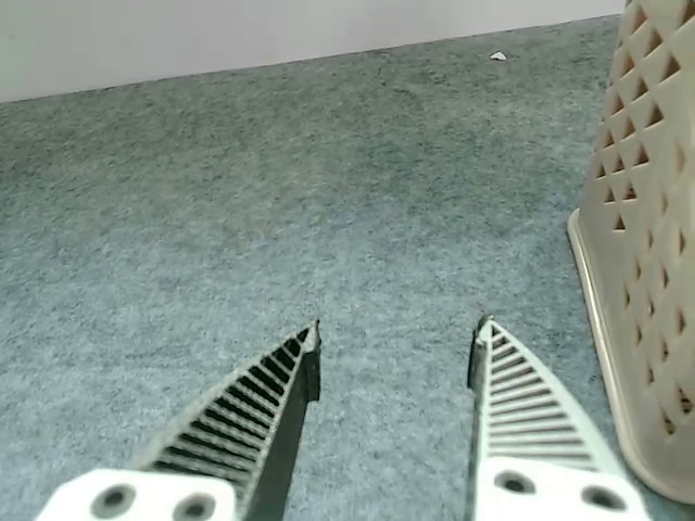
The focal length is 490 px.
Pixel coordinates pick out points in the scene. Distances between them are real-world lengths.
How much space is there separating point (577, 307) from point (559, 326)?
0.043ft

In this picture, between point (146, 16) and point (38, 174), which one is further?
point (146, 16)

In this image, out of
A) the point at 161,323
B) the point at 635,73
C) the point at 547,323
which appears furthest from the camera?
the point at 161,323

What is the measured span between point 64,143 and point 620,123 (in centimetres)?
39.2

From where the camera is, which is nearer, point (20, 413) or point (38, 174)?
point (20, 413)

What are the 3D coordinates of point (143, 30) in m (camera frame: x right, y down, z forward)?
(-0.172, -0.194, 0.418)

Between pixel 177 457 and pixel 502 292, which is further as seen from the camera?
pixel 502 292

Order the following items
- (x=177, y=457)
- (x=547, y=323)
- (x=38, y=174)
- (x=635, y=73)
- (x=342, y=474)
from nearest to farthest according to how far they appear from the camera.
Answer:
(x=177, y=457) < (x=635, y=73) < (x=342, y=474) < (x=547, y=323) < (x=38, y=174)

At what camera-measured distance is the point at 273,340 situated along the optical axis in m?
0.234

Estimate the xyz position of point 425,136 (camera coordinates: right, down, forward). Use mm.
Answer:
(51, -81, 321)

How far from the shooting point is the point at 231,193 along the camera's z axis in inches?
12.41

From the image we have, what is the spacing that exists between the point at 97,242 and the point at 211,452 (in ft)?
0.850

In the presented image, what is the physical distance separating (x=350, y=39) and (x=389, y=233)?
0.749 feet

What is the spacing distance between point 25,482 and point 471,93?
1.105 feet

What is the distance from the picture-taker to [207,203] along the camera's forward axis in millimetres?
313

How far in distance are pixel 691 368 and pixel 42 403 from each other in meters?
0.260

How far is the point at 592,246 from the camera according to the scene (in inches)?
8.62

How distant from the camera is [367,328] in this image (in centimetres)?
23.0

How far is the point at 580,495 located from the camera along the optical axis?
66 mm

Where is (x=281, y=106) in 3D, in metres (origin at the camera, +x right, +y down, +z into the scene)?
(-0.050, -0.117, 0.376)

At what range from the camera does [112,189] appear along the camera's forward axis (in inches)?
13.39

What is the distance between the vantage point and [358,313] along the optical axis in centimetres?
23.6

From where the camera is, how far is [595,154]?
211 millimetres
